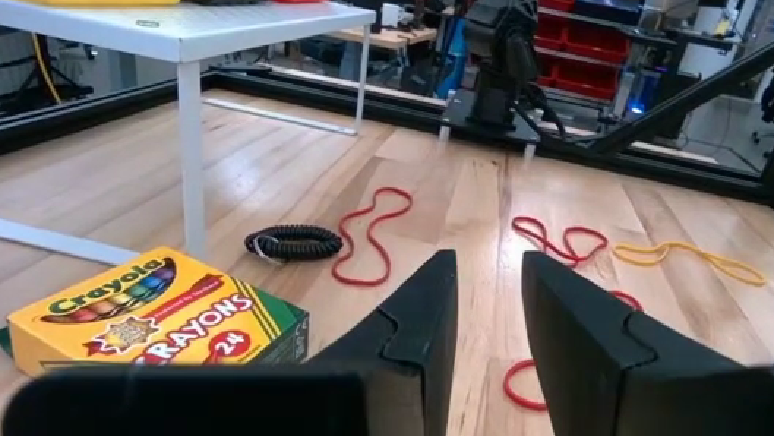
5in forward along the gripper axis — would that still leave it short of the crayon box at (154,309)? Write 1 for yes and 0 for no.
0
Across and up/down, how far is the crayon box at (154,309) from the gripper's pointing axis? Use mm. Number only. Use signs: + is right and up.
[-140, -64]
